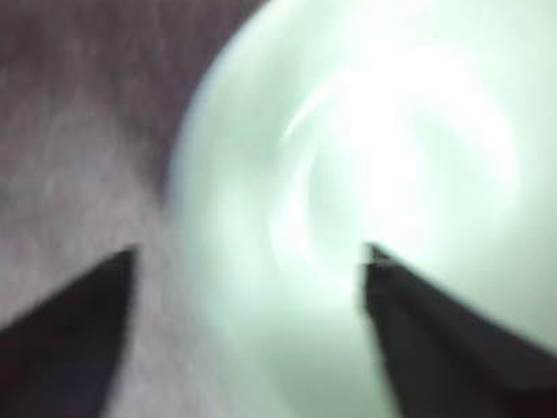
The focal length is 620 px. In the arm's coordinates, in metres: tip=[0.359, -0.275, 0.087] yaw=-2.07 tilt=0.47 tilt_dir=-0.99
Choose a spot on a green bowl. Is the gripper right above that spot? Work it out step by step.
Green bowl: pixel (452, 95)
Where the gripper would land: (207, 237)
Gap right in the picture ≈ 0.086 m
Gap up in the picture ≈ 0.045 m
Picture right, in the arm's axes = (cos(yaw), sin(yaw)) = (cos(-2.07), sin(-2.07)) = (-0.479, -0.878)
Picture up, in the arm's axes = (-sin(yaw), cos(yaw)) = (0.878, -0.479)
Move = gap right × picture right + gap up × picture up = 0.086 × (-0.479, -0.878) + 0.045 × (0.878, -0.479) = (-0.002, -0.097) m
New position = tip + move = (0.359, -0.275) + (-0.002, -0.097) = (0.357, -0.372) m
Distance to move = √((-0.002)² + (-0.097)²) = 0.097 m
Lined up (within 0.02 m)? 0.097 ≥ 0.02, so no
